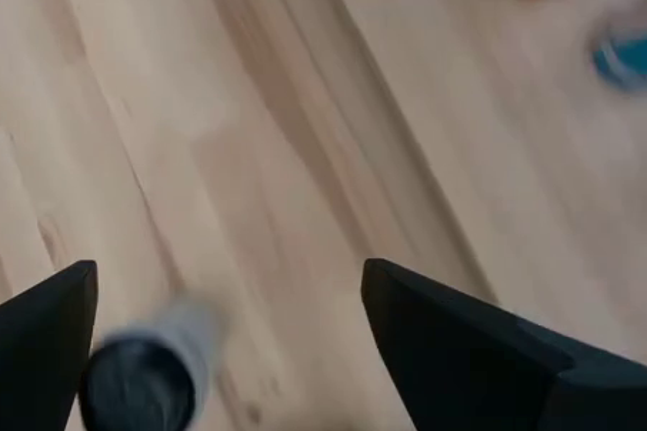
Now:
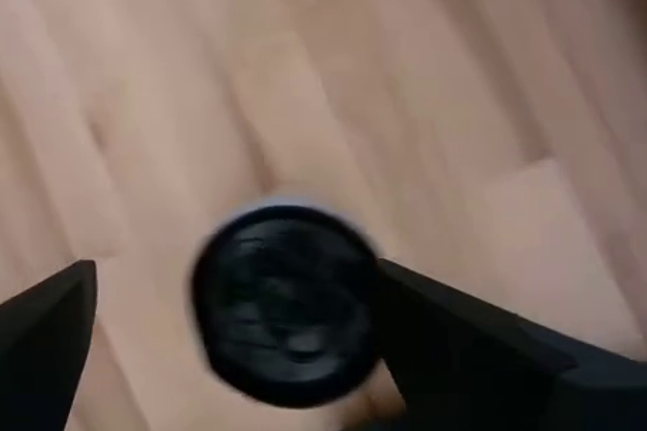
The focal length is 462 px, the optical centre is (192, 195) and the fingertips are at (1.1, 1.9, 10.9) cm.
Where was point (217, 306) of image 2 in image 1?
[99, 390]
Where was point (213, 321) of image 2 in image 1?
[93, 401]
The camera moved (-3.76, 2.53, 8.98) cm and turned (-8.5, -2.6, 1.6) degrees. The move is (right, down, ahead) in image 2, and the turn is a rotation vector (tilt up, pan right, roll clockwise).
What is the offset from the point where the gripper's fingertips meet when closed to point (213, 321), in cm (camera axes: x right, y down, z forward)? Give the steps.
Same point in image 1: (93, 401)
Lens distortion: small
Without the rotation = (93, 401) rotated by (8.5, 2.6, -1.6) degrees = (124, 324)
Disparity in x = 124 - 213 = -89 px
Pixels from centre = 124 - 192 = -68 px
Depth = (focal length * move right - pixels from centre * move ahead) / disparity = (462 * (-3.76) - (-68) * 8.98) / (-89) = (-1737.12 - (-610.64)) / (-89) = -1126.48 / (-89) = 12.7 cm
Right of the camera = (x - centre x) * depth / focal length = (213 - 192) * 12.7 / 462 = 0.6 cm
Down from the camera = (y - centre y) * depth / focal length = (321 - 195) * 12.7 / 462 = 3.5 cm
Offset = (right, down, depth) - fingertips = (0.6, 3.5, 12.7) - (1.1, 1.9, 10.9) = (-0.5, 1.6, 1.8) cm
Between the fingers? no
